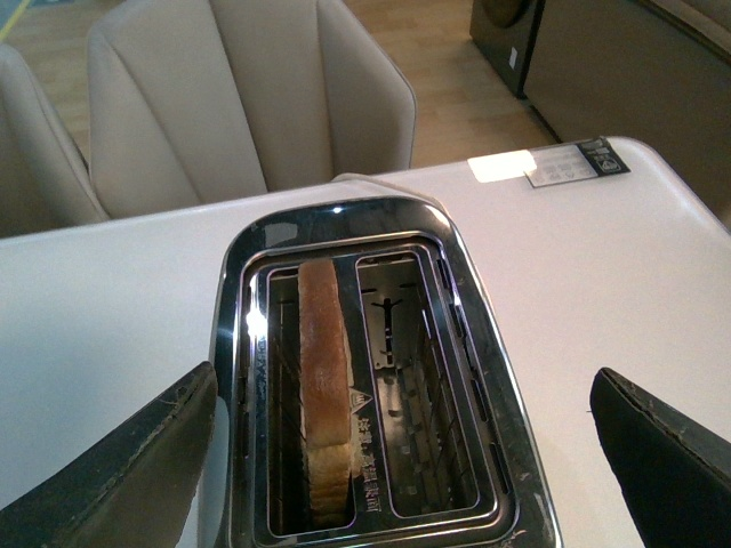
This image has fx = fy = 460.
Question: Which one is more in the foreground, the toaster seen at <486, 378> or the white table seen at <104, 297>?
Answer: the toaster

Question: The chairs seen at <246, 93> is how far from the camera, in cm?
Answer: 73.6 cm

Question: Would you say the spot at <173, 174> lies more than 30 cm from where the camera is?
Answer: yes

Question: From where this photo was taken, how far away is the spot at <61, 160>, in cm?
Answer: 59.6 cm

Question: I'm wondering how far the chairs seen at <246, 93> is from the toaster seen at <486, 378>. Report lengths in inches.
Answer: 26.5 in

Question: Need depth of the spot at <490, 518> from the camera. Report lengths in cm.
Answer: 18.4 cm

